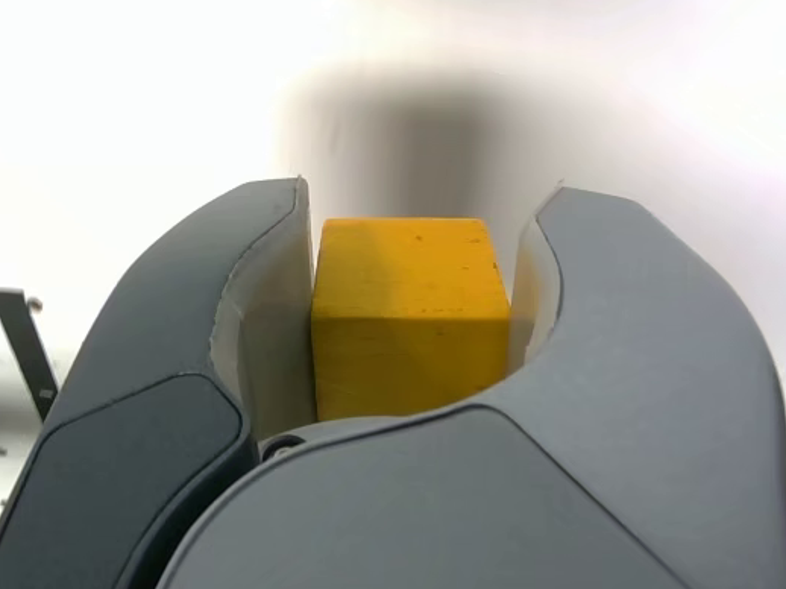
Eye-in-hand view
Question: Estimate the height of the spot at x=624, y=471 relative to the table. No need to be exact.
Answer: 7 inches

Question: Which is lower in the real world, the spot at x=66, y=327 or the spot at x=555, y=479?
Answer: the spot at x=66, y=327

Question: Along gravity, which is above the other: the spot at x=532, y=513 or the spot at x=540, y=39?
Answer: the spot at x=532, y=513

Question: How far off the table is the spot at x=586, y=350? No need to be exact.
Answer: 7 inches

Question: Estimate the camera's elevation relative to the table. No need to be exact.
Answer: 9 inches

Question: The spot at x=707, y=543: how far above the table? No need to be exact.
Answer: 8 inches

